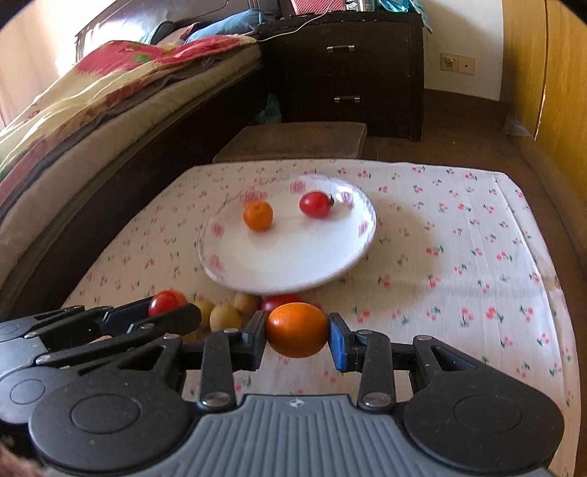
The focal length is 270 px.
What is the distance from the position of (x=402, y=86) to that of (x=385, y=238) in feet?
2.574

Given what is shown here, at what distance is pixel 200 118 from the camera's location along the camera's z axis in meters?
0.574

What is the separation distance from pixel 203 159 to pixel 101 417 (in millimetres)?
656

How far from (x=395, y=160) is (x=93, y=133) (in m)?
0.848

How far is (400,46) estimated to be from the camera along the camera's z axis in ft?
2.127

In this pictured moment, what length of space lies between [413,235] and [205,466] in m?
0.286

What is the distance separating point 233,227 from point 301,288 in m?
0.141

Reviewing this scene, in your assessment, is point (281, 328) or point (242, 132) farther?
point (242, 132)

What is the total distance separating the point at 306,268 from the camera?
26.3cm

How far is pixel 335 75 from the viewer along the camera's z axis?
79.8cm

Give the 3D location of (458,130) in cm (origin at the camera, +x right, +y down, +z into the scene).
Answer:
(70.5, -54.5, 94.7)

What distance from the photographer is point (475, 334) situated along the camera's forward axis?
18.5 cm

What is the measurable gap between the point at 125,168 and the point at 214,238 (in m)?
0.276

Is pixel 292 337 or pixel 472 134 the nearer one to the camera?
pixel 292 337

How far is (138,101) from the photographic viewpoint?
41.6 cm

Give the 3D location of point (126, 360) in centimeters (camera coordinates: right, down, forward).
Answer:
(-5.2, 3.2, 6.7)

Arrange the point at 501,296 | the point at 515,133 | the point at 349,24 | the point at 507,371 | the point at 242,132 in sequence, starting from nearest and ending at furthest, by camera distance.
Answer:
the point at 507,371 → the point at 501,296 → the point at 242,132 → the point at 349,24 → the point at 515,133

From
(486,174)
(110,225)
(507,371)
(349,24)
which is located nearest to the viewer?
(507,371)

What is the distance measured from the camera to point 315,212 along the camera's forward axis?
0.302 metres

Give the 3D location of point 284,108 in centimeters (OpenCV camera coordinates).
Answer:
(-4.7, -56.3, 94.5)

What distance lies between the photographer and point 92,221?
346 mm

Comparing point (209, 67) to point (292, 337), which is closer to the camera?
point (292, 337)

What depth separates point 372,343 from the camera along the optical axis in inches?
3.42
